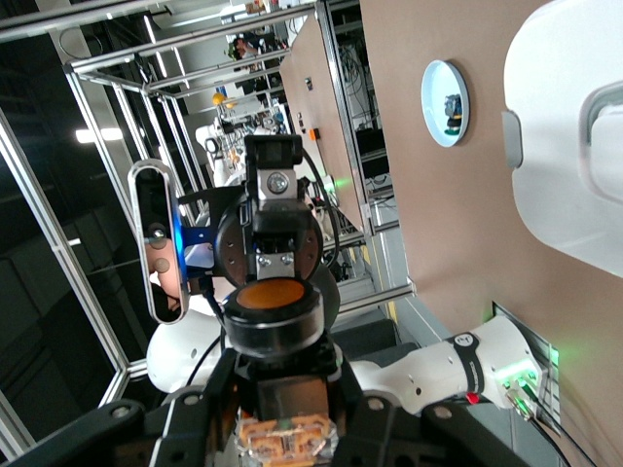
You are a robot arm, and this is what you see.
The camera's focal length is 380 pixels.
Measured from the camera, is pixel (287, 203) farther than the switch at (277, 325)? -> yes
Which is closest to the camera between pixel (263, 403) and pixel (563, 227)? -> pixel (263, 403)
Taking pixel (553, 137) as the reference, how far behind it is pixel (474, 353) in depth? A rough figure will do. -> 413 mm
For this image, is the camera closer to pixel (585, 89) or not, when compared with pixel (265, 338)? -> no
